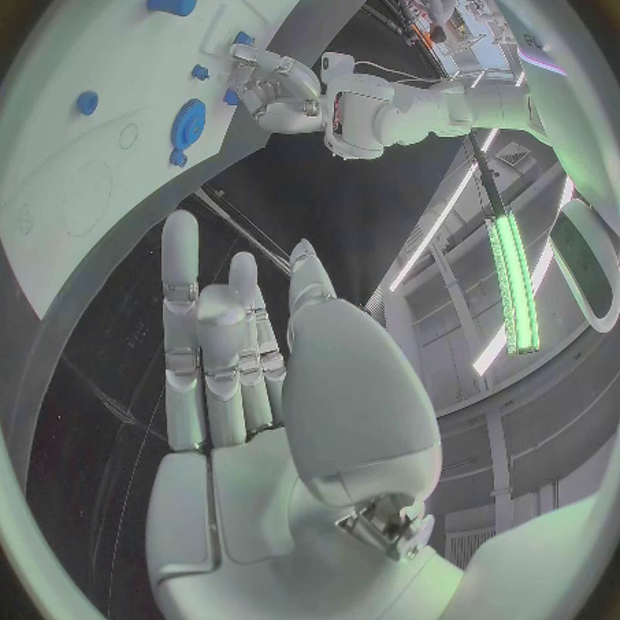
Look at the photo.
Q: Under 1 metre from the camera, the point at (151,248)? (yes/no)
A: Yes.
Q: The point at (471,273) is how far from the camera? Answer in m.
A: 2.19 metres.
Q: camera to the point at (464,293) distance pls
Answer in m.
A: 2.17 metres.
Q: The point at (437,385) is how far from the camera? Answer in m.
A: 2.08 metres.
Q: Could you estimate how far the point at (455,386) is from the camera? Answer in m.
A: 1.92 metres.
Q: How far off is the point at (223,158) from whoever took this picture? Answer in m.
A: 0.37 metres.
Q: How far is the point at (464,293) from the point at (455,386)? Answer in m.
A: 1.10 metres.
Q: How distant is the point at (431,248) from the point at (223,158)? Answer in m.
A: 2.98 metres.
